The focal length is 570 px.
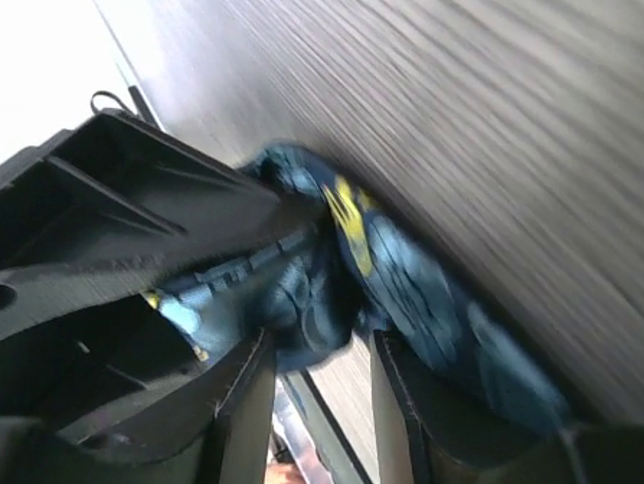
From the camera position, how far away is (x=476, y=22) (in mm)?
70

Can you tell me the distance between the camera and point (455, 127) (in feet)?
0.275

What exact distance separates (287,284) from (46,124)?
823 millimetres

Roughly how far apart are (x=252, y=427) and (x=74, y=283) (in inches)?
2.40

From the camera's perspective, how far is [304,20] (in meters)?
0.120

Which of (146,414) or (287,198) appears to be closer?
(146,414)

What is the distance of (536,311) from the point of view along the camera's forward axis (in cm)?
8.4

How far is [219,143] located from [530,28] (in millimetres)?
235

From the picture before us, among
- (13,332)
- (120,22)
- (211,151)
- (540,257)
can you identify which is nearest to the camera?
(540,257)

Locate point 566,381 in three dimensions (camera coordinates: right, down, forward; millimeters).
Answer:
(37, 21, 83)

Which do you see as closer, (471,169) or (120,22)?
(471,169)

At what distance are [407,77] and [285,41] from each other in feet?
0.175

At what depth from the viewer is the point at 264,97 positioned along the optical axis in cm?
17.3

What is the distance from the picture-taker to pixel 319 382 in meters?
0.313

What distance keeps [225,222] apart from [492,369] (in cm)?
8.1

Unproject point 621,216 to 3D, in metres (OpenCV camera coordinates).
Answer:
(0.033, -0.003, 0.061)

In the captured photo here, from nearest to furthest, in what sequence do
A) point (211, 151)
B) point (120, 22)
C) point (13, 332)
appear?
point (13, 332), point (211, 151), point (120, 22)

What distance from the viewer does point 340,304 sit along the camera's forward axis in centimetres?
14.6

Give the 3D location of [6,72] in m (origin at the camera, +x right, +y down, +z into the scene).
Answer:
(-0.417, -0.223, 0.758)

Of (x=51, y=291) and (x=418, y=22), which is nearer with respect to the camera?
(x=418, y=22)

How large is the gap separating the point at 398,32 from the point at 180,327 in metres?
0.091

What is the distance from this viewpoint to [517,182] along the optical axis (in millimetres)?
75

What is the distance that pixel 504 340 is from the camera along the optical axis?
0.289ft
